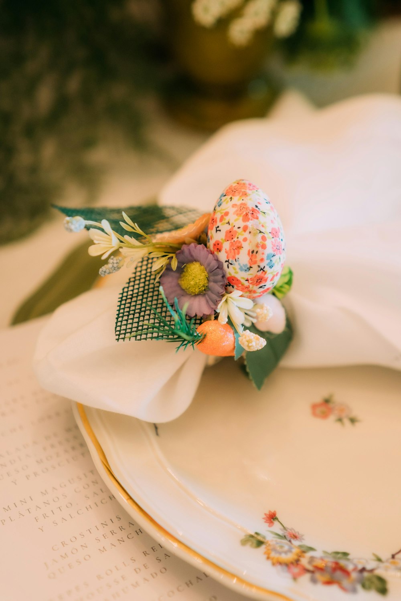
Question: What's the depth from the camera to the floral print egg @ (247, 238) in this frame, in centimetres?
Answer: approximately 24.8cm

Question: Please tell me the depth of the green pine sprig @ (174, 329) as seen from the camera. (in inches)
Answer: approximately 9.8in

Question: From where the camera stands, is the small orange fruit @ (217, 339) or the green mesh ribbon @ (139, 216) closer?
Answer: the small orange fruit

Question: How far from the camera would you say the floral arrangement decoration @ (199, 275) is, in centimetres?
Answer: approximately 25.2cm

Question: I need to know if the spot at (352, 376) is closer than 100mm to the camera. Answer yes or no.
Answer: no

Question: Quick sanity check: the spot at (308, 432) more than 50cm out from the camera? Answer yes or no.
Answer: no

